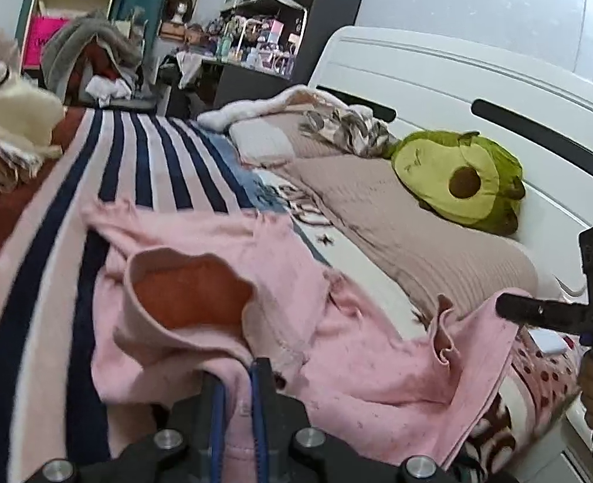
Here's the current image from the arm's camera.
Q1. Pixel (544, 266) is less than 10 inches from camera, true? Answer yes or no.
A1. no

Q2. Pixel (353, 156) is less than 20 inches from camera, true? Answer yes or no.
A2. no

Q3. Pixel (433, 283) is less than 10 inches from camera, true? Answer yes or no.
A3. no

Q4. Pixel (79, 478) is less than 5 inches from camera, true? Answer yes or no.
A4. yes

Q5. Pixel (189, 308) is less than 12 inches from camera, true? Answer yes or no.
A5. yes

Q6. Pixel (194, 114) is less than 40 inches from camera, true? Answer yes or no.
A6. no

